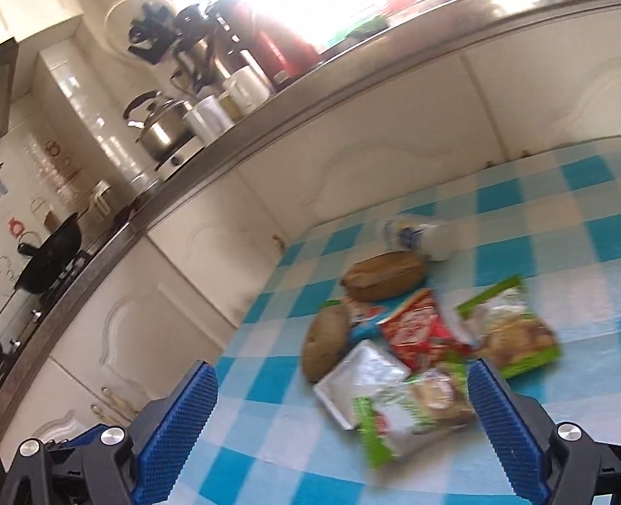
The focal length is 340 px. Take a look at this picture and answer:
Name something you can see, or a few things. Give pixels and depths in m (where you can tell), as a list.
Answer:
- green-white packet (416, 414): 0.182 m
- pan (53, 249)
- silver wrapper (361, 386): 0.242 m

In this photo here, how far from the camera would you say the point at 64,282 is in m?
0.805

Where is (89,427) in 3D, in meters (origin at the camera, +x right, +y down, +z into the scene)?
(-0.539, 0.395, 0.599)

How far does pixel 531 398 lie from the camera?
0.074 metres

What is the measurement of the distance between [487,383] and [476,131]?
379 millimetres

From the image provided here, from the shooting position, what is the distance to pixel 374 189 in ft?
1.639

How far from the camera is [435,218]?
1.253 feet

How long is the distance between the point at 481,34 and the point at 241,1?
2.166 feet

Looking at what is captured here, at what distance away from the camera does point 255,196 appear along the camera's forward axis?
602mm

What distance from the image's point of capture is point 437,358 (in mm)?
216

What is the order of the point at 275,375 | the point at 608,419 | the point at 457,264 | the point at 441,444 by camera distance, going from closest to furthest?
the point at 608,419, the point at 441,444, the point at 457,264, the point at 275,375

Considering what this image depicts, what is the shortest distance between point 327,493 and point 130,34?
4.205ft

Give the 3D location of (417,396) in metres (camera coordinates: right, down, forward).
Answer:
(0.066, 0.090, 0.192)

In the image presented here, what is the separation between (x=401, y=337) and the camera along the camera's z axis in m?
0.251

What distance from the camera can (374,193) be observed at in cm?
50.2

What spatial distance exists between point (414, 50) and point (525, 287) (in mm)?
281

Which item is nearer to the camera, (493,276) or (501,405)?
(501,405)
